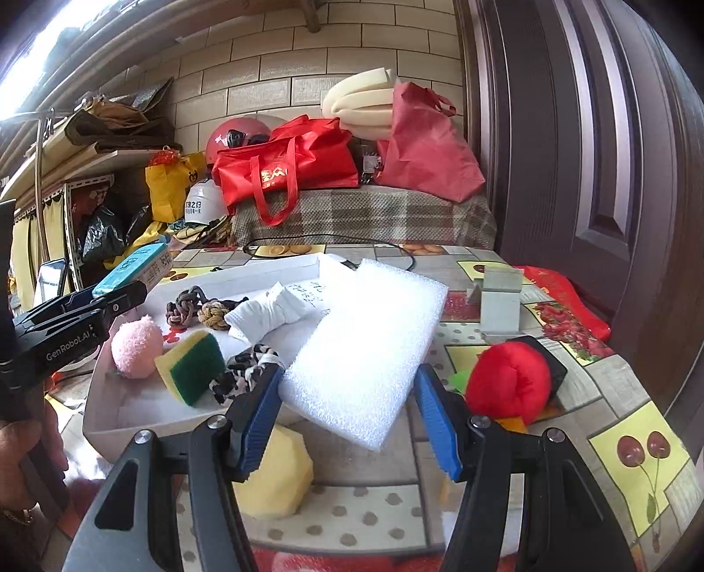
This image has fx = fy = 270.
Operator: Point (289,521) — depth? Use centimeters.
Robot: roughly 11.7 centimeters
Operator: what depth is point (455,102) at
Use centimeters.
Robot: roughly 80.2 centimeters
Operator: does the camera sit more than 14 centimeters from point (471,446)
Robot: no
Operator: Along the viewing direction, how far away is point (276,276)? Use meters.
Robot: roughly 0.394 meters
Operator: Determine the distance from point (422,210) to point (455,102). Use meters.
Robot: roughly 0.615 meters
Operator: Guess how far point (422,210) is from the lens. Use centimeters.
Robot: roughly 64.4 centimeters
